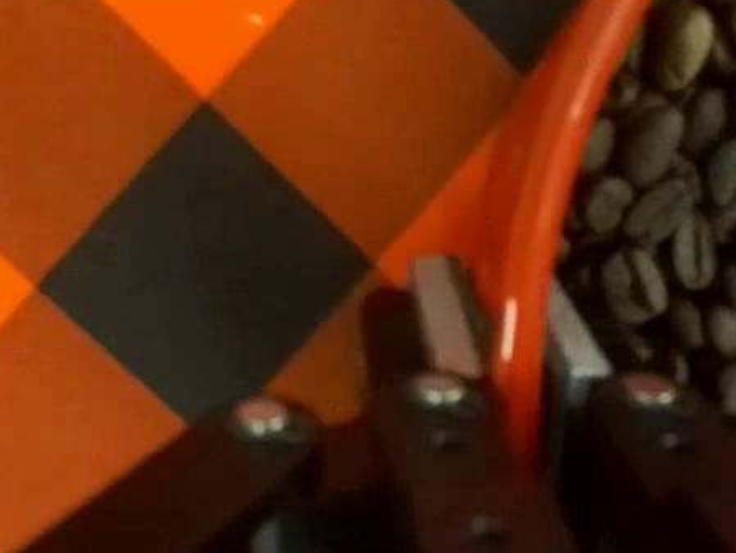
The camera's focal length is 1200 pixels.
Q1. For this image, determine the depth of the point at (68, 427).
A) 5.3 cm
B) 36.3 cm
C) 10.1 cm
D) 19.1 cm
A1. D

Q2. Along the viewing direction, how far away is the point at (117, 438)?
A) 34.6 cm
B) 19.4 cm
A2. B

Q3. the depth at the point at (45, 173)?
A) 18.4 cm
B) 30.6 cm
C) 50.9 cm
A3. A

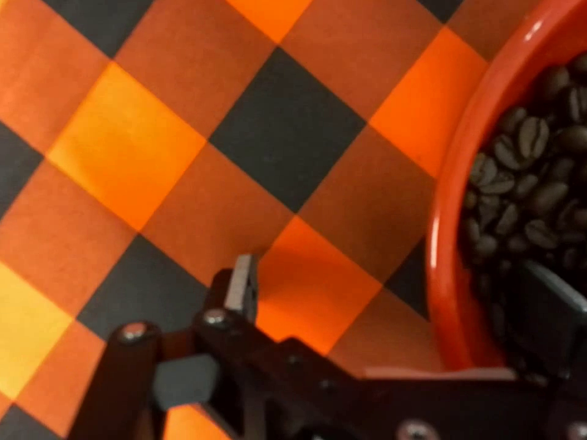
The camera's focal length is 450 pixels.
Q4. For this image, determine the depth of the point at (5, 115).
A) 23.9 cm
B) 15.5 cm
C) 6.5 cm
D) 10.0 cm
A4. B

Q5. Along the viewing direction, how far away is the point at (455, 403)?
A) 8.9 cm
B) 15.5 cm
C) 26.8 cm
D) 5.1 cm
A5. A

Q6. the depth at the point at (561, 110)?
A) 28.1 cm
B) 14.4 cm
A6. B

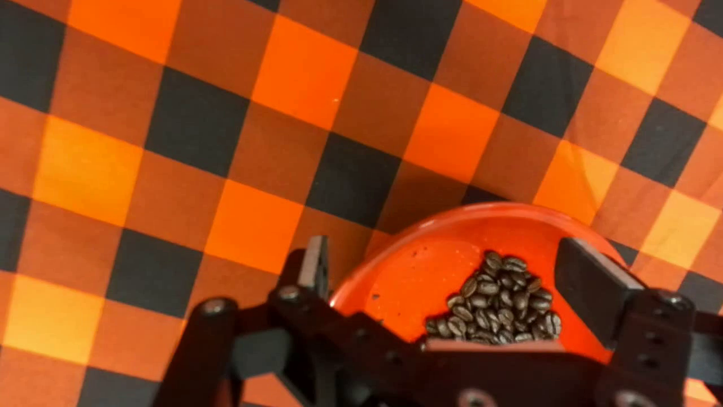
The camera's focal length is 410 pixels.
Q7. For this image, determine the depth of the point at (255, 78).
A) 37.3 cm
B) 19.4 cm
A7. B

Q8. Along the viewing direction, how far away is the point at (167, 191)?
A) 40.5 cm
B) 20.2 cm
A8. B

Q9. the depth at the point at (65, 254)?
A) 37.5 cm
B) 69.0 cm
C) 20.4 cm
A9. C

